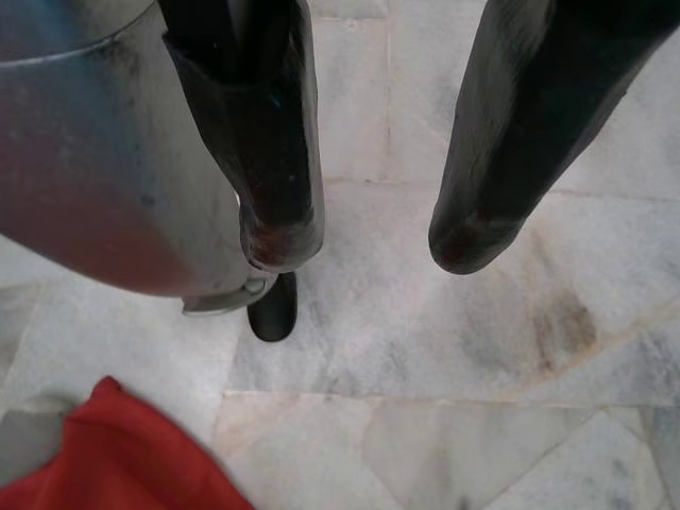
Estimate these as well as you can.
> I want to know how far the red pillow at (117, 451) is from the camera. Use cm.
48.1 centimetres
> I want to know how far pixel (304, 233) is from the camera. Use cm.
8.3 centimetres
> I want to know how far pixel (444, 342) is from the camera. Use cm.
60.4 centimetres
> I want to know how far pixel (496, 160) is from the camera. Use cm.
6.3 centimetres
> I want to know how far pixel (347, 477) is from the camera. Use cm.
57.5 centimetres
> I want to know how far pixel (398, 400) is from the camera. Use cm.
59.1 centimetres
